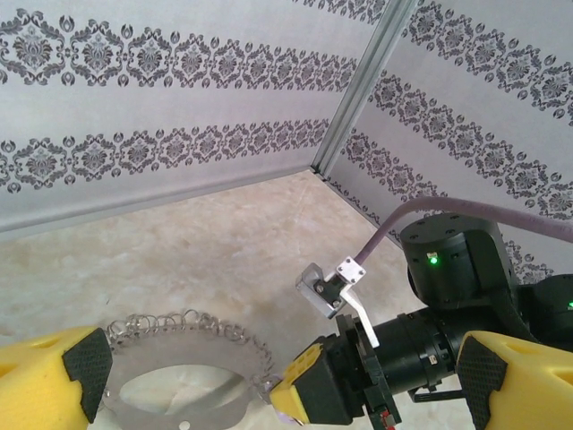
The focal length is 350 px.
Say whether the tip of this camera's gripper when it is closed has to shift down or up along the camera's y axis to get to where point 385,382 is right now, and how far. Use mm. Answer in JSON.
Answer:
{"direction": "down", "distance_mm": 86}

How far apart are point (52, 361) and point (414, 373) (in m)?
0.27

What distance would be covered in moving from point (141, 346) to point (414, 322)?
0.27 meters

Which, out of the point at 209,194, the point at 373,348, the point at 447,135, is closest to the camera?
the point at 373,348

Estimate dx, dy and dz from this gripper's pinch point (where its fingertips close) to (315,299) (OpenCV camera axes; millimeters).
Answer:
(28, 34, 200)

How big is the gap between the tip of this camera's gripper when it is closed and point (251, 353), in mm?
334

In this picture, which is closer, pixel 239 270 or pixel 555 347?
pixel 555 347

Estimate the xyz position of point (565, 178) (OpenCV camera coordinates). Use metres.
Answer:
(0.449, -0.062, 0.549)

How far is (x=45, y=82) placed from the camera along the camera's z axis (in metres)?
0.36

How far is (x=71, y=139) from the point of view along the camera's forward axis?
41.7cm

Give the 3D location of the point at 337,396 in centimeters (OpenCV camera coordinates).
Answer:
(4.6, 14.4, 28.3)

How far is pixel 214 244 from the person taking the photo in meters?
0.51

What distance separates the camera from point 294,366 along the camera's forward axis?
1.052ft

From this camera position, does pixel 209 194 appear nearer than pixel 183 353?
No

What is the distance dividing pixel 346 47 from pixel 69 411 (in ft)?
2.29

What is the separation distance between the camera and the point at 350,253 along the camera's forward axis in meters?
0.61

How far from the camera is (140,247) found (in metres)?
0.46

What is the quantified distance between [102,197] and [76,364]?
0.47 m

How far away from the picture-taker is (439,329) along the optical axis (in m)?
0.28

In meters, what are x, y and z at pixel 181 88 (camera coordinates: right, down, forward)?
(-0.134, -0.175, 0.475)

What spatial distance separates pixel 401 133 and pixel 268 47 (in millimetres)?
333

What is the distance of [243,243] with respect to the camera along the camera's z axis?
536mm

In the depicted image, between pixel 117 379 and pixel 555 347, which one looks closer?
pixel 555 347

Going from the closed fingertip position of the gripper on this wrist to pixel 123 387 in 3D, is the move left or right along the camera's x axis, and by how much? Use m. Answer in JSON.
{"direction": "left", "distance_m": 0.150}

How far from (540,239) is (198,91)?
609mm

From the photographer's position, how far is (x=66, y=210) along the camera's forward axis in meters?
0.47

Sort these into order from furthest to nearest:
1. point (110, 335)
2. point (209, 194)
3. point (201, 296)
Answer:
point (209, 194) → point (201, 296) → point (110, 335)
